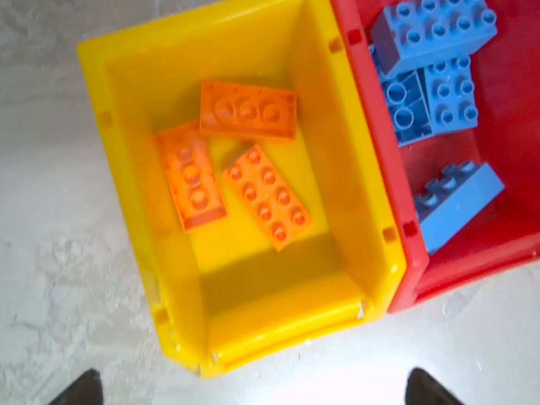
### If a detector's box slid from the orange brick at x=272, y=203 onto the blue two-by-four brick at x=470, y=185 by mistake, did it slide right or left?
right

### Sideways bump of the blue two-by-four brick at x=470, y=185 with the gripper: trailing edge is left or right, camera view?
left

